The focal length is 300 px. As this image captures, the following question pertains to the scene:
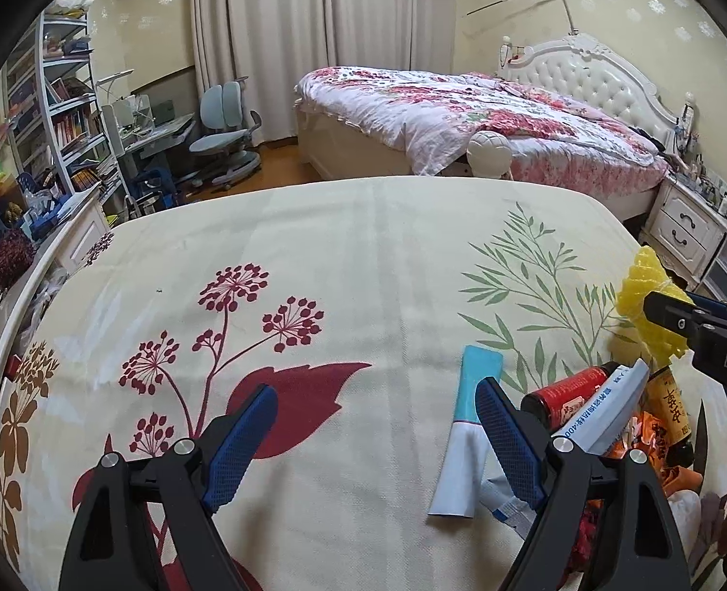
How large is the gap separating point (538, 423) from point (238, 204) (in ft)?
1.12

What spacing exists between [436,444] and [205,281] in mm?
208

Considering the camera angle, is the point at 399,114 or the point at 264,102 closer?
the point at 399,114

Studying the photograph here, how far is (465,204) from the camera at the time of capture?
28.3 cm

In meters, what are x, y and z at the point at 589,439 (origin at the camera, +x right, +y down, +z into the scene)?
(0.092, 0.058, 0.084)

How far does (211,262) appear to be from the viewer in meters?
0.24

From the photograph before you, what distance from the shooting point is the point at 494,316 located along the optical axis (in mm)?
179

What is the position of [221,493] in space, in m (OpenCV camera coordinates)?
(-0.040, 0.054, 0.061)

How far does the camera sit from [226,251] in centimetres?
24.8

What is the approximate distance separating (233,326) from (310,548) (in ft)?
0.47

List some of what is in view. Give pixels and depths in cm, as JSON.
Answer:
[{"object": "blue-and-white tube", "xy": [468, 437], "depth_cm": 12.0}, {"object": "red can", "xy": [569, 393], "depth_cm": 11.2}, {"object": "white packet", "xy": [608, 413], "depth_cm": 8.4}]

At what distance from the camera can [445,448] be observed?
0.12 m

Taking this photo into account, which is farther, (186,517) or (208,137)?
(208,137)

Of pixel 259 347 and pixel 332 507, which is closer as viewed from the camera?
pixel 332 507

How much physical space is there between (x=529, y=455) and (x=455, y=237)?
202 mm

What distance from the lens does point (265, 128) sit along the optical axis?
2322 mm

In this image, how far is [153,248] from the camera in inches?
10.56

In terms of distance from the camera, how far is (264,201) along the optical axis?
310mm
